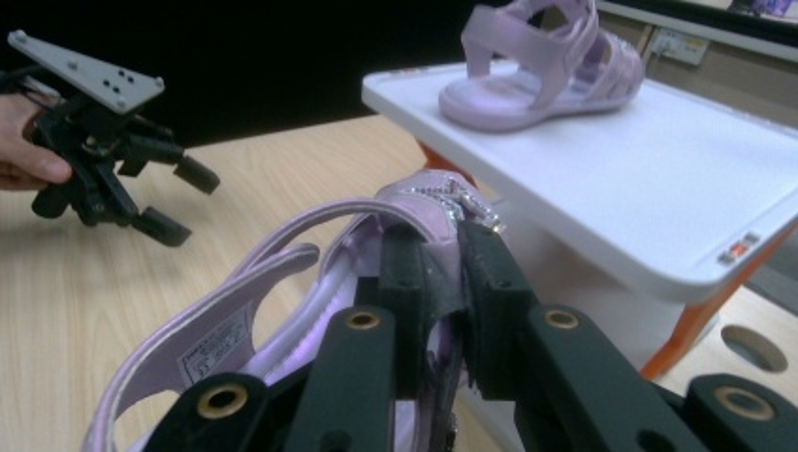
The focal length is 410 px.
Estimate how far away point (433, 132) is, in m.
0.232
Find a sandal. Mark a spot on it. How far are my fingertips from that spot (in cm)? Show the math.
Where the fingertips would meet: at (430, 250), depth ≈ 11.2 cm
Sandal: at (593, 72), depth ≈ 26.8 cm
Forward = object depth − fingertip depth = 26.8 − 11.2 = 15.6 cm
Right of the fingertips ≈ 12.0 cm
Down from the fingertips ≈ -10.8 cm
Total distance = √(forward² + right² + down²) = √(15.6² + 12.0² + (-10.8)²) = 22.4 cm
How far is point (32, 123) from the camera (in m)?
0.300
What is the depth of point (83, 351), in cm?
28.7
